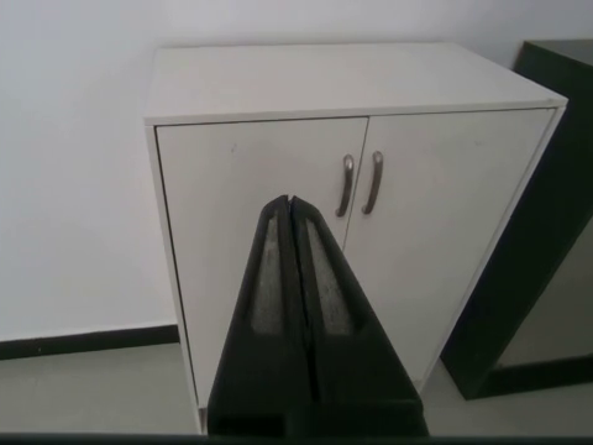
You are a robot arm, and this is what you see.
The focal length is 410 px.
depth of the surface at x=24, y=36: 56 centimetres
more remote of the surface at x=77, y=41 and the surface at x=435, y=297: the surface at x=435, y=297
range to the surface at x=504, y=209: 61 centimetres
